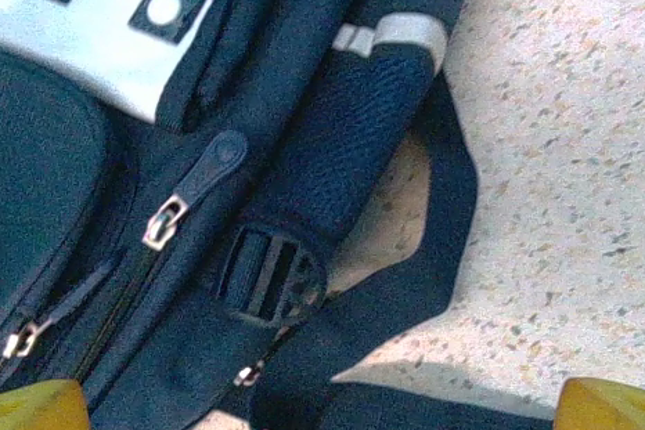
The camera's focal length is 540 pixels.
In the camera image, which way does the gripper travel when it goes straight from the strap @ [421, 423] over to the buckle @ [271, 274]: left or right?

left

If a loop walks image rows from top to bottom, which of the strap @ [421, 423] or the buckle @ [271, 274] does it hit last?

the strap

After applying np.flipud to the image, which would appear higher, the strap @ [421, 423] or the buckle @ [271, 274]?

the strap

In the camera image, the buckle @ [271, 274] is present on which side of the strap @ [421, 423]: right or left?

left

